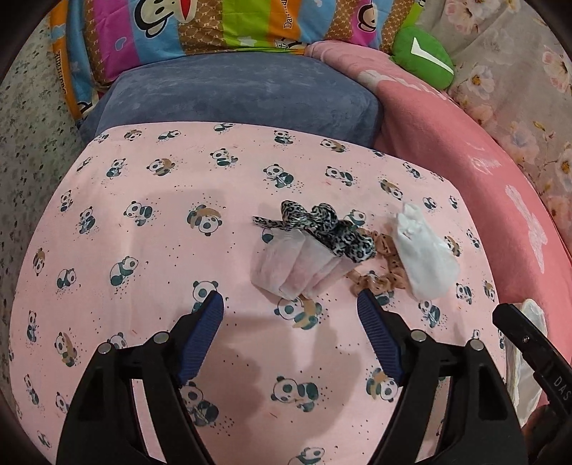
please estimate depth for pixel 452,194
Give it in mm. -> 310 mm
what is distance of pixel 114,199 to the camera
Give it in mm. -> 183 mm
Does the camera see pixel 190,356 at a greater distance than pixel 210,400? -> no
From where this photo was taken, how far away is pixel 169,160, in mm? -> 223 mm
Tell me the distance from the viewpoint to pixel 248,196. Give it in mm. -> 213 mm
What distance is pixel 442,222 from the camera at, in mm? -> 257 mm
